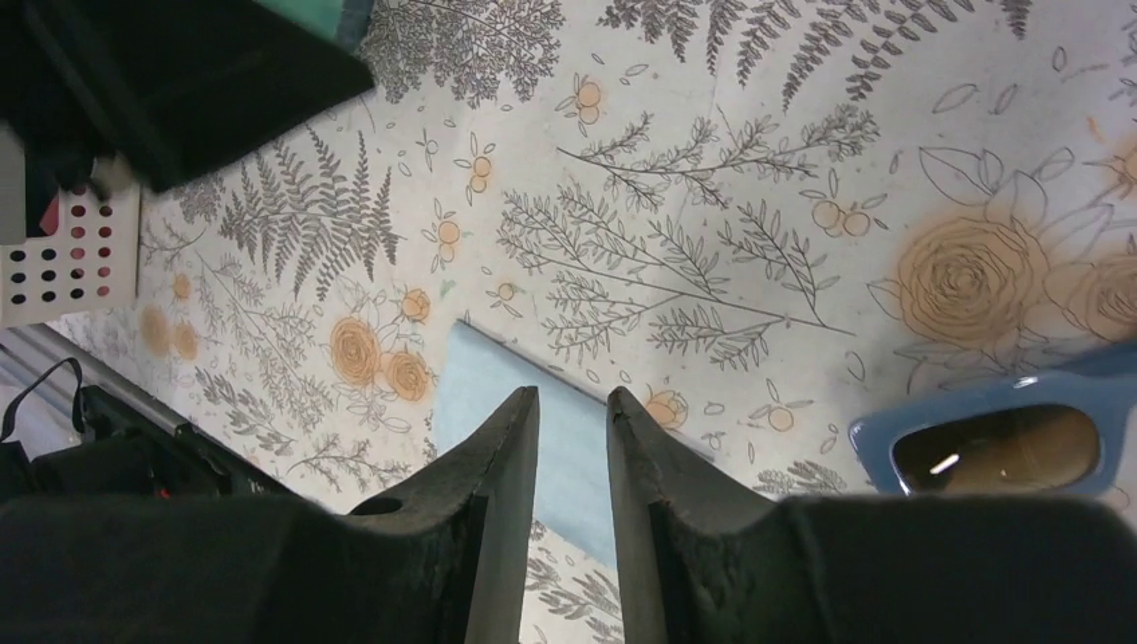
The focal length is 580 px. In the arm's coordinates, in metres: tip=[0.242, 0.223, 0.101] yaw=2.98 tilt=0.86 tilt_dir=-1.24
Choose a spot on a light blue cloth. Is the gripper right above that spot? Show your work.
Light blue cloth: at (487, 369)
Where the gripper would land: (690, 342)
Error right in the image ≈ -0.101 m
Error up in the image ≈ -0.021 m
Image right, in the arm's axes = (cos(yaw), sin(yaw)) = (cos(2.98), sin(2.98)) = (-0.987, 0.161)
Image up, in the arm's axes = (-sin(yaw), cos(yaw)) = (-0.161, -0.987)
Move = error right × image right + error up × image up = -0.101 × (-0.987, 0.161) + (-0.021) × (-0.161, -0.987) = (0.103, 0.004) m
Goal = tip + move = (0.242, 0.223) + (0.103, 0.004) = (0.345, 0.227) m
Distance to move = √(0.103² + 0.004²) = 0.103 m
Lined up (within 0.02 m)? 0.103 ≥ 0.02, so no
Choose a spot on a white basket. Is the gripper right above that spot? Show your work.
White basket: at (69, 269)
Where the gripper would land: (690, 342)
Error right in the image ≈ -0.414 m
Error up in the image ≈ 0.027 m
Image right, in the arm's axes = (cos(yaw), sin(yaw)) = (cos(2.98), sin(2.98)) = (-0.987, 0.161)
Image up, in the arm's axes = (-sin(yaw), cos(yaw)) = (-0.161, -0.987)
Move = error right × image right + error up × image up = -0.414 × (-0.987, 0.161) + 0.027 × (-0.161, -0.987) = (0.404, -0.093) m
Goal = tip + move = (0.242, 0.223) + (0.404, -0.093) = (0.646, 0.130) m
Distance to move = √(0.404² + (-0.093)²) = 0.415 m
Lined up (within 0.02 m)? 0.415 ≥ 0.02, so no
